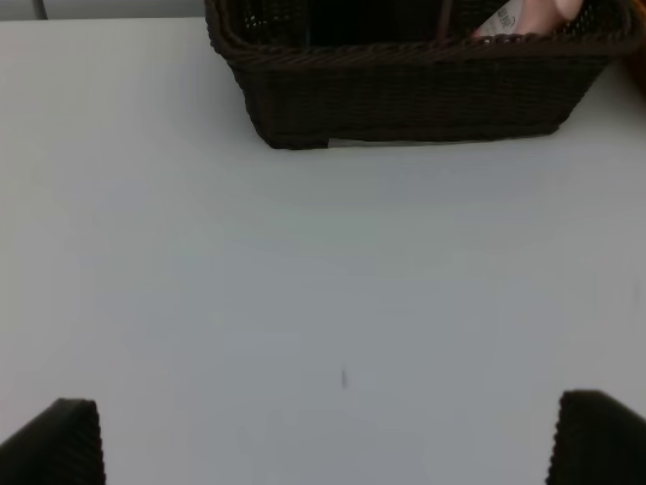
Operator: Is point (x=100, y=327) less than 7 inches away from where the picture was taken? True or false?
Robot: False
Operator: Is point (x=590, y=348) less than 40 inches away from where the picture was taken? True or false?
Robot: True
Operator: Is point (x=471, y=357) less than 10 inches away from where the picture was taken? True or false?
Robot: False
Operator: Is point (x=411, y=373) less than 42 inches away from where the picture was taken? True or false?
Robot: True
